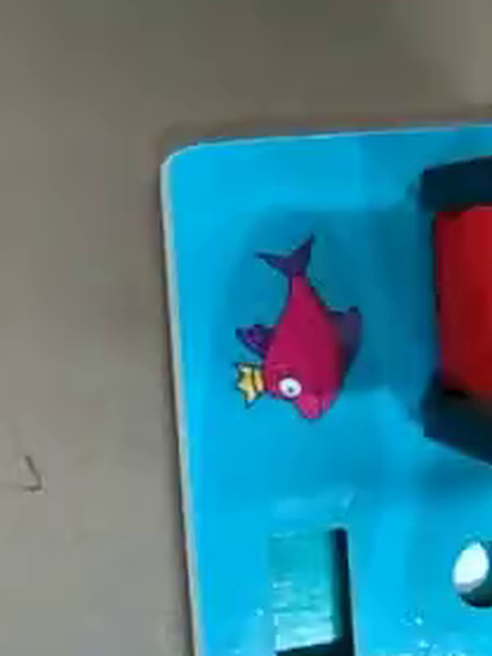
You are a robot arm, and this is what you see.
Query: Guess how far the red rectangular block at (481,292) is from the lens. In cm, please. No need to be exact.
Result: Roughly 16 cm.
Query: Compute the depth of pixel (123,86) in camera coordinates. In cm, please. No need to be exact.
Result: Roughly 15 cm.
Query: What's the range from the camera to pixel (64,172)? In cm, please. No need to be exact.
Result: Roughly 15 cm.
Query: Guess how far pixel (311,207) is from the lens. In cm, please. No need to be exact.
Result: Roughly 16 cm.
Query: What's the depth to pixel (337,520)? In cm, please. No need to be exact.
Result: Roughly 17 cm.
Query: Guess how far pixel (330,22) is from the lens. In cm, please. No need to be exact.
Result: Roughly 16 cm.
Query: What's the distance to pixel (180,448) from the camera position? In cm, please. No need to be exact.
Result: Roughly 16 cm.
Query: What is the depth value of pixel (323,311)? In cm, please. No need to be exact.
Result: Roughly 16 cm.
